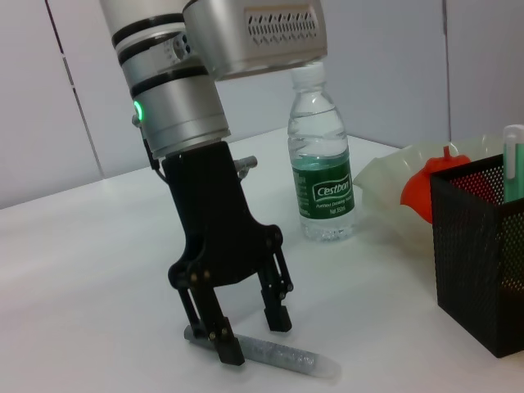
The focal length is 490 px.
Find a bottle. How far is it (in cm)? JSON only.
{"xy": [321, 177], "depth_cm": 48.4}
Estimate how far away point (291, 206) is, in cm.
62.9
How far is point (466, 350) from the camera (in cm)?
33.9
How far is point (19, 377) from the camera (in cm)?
39.8
